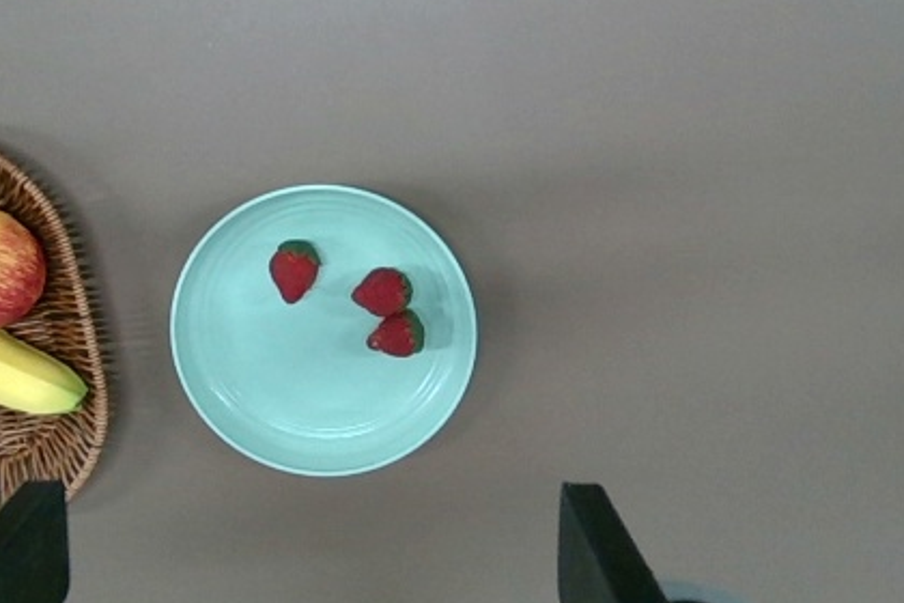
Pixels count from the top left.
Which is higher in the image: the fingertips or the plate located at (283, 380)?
the plate located at (283, 380)
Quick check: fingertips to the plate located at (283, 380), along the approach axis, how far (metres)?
about 0.396 m
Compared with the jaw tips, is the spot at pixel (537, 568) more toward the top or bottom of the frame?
bottom
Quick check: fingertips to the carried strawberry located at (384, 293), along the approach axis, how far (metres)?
about 0.360 m
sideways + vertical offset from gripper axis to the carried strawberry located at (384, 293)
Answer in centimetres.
2.0 cm to the right, 3.7 cm down
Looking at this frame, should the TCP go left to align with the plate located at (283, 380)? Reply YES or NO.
YES
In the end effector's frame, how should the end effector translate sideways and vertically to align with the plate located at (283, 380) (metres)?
0.048 m to the left, 0.105 m down
